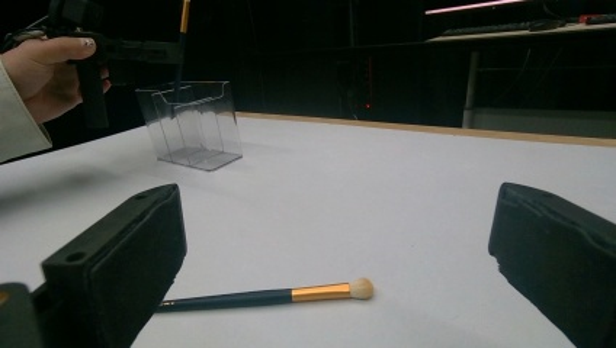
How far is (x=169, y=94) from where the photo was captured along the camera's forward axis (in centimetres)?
40.5

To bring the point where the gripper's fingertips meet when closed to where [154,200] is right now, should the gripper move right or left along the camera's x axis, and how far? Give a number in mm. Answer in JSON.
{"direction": "left", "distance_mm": 45}

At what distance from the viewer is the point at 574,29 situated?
0.880 meters

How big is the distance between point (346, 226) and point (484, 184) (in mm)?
144

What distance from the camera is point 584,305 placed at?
2.42 inches

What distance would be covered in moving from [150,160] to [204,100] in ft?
0.508

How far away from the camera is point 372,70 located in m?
2.086

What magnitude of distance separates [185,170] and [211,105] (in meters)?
0.095

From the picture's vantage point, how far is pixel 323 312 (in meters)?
0.179

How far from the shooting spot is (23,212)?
0.336 meters

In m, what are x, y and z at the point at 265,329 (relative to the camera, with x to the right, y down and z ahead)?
(-0.023, 0.086, 0.172)

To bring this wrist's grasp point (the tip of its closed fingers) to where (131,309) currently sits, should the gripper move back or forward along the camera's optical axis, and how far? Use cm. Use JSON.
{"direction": "back", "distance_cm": 4.9}

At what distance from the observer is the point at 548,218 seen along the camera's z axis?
6.8cm

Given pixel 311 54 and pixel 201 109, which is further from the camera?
pixel 311 54

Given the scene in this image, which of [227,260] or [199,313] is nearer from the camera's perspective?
[199,313]

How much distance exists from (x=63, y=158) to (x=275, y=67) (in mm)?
1282

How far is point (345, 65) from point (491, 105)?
91.0 centimetres

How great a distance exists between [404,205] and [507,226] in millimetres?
201

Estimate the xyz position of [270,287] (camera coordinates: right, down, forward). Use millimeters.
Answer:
(-23, 73, 201)

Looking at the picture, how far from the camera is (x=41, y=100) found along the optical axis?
1.239 ft

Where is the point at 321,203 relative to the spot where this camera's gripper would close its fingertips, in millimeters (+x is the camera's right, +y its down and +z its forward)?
(5, 21, 183)

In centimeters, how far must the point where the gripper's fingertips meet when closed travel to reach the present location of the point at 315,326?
9.6

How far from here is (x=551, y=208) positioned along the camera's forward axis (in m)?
0.069

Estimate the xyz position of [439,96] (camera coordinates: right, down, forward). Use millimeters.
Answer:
(769, -453, 1835)

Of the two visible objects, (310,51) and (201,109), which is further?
(310,51)

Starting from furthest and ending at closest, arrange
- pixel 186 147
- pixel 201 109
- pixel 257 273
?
pixel 186 147 → pixel 201 109 → pixel 257 273

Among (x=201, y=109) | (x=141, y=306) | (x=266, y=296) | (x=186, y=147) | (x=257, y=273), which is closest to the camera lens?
(x=141, y=306)
